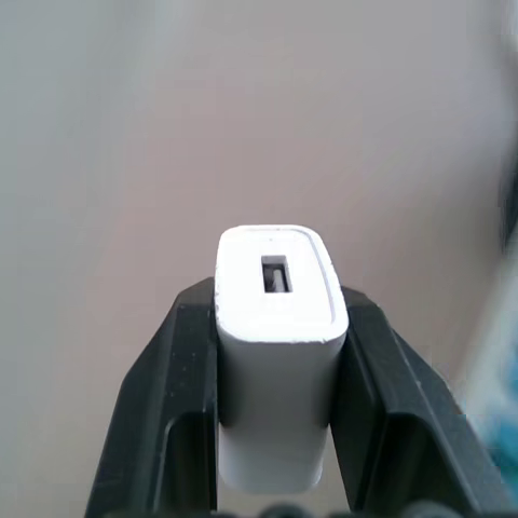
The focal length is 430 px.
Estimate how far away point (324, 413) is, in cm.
7.7
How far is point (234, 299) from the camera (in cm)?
7.4
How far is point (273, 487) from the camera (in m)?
0.089
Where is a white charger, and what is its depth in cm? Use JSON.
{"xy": [277, 344], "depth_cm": 6.8}
